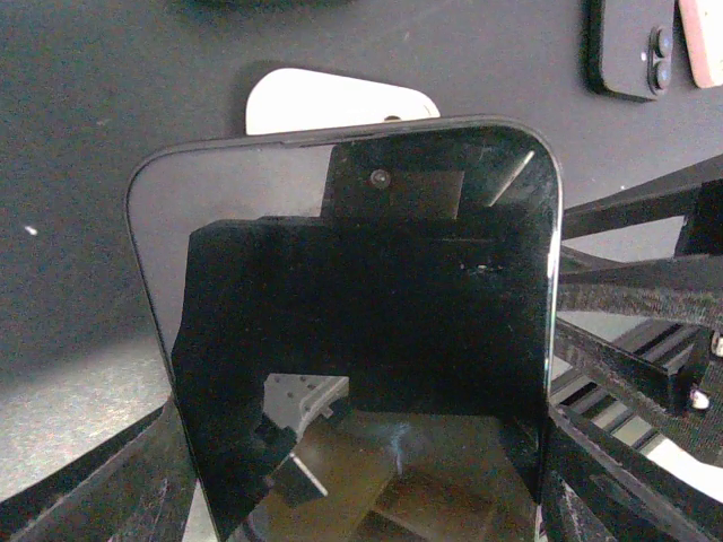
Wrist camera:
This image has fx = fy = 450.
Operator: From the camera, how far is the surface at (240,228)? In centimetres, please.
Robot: 7.9 cm
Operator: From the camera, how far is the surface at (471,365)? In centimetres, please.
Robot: 8.1 cm
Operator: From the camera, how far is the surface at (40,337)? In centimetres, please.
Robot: 12.3 cm
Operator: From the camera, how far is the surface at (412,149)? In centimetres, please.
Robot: 7.3 cm
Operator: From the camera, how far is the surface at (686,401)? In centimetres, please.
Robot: 12.7 cm
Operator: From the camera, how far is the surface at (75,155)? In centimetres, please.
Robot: 12.3 cm
